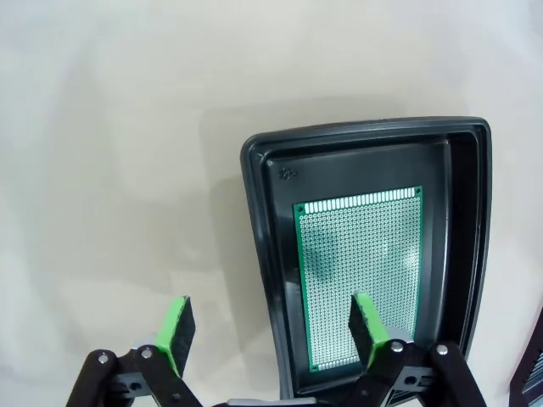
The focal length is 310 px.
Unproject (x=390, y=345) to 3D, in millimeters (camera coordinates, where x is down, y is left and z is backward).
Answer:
(49, -42, -96)

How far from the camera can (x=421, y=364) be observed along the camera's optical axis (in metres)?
0.087

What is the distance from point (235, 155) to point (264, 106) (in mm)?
29

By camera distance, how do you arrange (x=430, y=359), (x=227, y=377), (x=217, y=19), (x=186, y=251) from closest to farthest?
1. (x=430, y=359)
2. (x=217, y=19)
3. (x=186, y=251)
4. (x=227, y=377)

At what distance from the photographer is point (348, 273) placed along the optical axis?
0.571 ft

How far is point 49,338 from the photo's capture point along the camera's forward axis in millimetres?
165

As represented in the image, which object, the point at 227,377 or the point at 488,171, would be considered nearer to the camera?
the point at 488,171

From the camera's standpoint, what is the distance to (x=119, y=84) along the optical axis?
0.138m

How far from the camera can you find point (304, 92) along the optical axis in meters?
0.150

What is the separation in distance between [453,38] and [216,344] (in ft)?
0.815

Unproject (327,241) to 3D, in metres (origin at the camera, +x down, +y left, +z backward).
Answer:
(0.019, -0.031, -0.167)

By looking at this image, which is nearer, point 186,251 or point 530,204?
point 186,251

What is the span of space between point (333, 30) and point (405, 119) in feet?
0.211

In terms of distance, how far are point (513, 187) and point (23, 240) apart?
1.130 feet

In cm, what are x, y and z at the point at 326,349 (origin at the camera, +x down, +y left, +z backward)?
(9.5, -3.6, -18.6)

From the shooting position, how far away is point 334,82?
5.93 inches

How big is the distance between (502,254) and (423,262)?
0.280 feet

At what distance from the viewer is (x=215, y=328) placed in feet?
0.573

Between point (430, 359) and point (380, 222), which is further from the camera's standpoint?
point (380, 222)

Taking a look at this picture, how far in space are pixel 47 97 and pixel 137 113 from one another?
6.1 cm

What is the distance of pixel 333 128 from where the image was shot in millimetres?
126

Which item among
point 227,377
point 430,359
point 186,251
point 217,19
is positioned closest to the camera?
point 430,359

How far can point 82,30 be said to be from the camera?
127 mm
